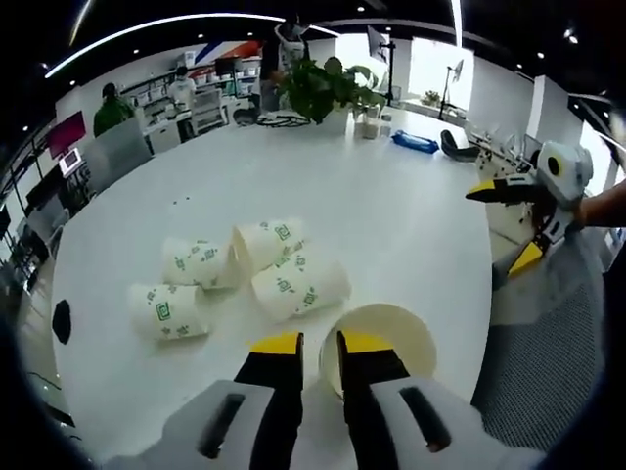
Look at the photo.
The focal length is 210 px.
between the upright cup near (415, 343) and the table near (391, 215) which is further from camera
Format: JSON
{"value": "table"}
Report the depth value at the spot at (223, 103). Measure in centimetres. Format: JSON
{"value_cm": 230.1}
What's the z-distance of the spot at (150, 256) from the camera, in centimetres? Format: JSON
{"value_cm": 27.4}
